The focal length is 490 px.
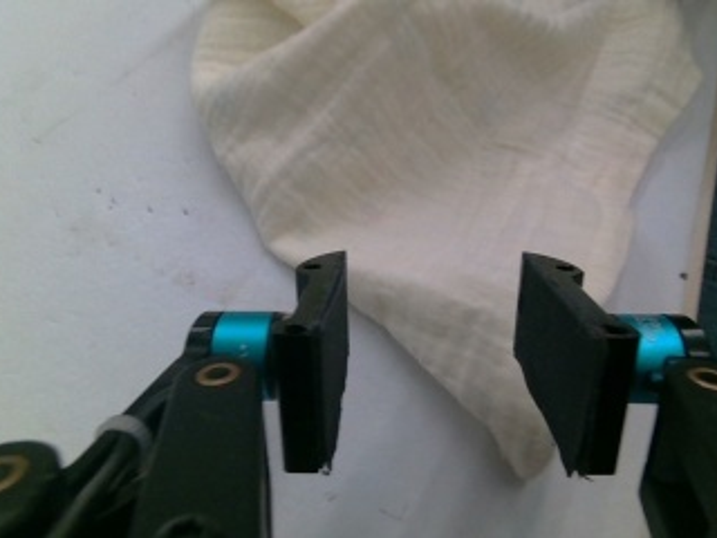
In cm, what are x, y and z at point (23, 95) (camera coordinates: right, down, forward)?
(-15.9, -8.2, 23.7)

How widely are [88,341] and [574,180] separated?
0.19 m

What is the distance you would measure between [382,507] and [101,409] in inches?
3.40

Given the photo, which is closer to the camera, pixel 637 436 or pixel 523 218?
pixel 637 436

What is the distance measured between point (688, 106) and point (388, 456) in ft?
0.71

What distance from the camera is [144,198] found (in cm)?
19.5

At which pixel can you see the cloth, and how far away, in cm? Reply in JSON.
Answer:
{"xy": [440, 178], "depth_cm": 19.1}

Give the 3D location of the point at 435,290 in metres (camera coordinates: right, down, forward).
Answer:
(0.025, 0.007, 0.153)

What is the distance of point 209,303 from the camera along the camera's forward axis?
0.543ft

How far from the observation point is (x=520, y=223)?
181mm

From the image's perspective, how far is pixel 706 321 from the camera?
0.26m

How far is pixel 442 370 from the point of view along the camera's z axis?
14.5 cm

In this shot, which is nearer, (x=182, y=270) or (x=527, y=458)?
(x=527, y=458)

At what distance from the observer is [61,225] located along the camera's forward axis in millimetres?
188

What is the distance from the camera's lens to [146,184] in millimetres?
200

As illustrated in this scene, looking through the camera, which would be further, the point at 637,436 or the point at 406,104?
the point at 406,104

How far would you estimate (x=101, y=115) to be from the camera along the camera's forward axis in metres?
0.23

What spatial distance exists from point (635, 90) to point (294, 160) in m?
0.17
